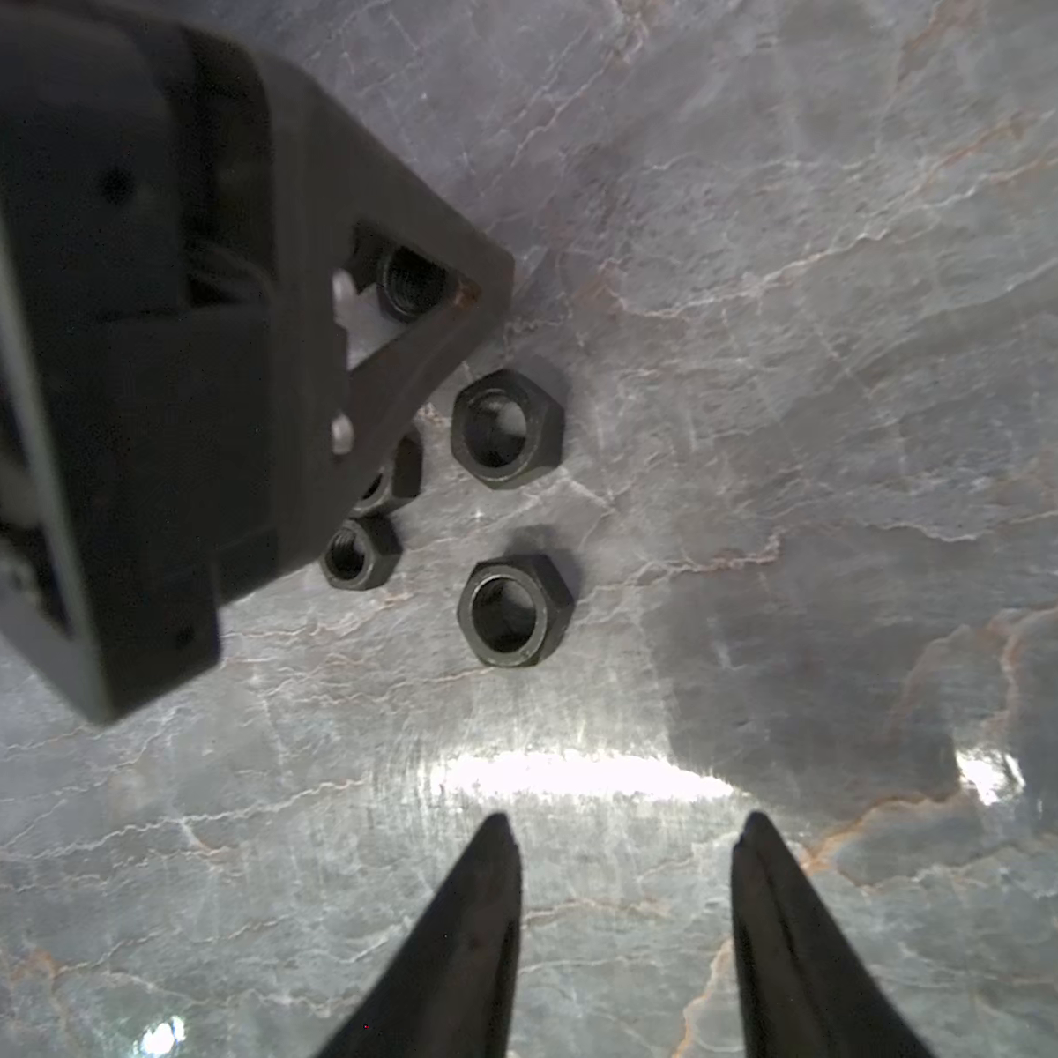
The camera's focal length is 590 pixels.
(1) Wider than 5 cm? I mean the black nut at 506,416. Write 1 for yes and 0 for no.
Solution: 0
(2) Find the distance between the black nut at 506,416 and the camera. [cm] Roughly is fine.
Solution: 15 cm
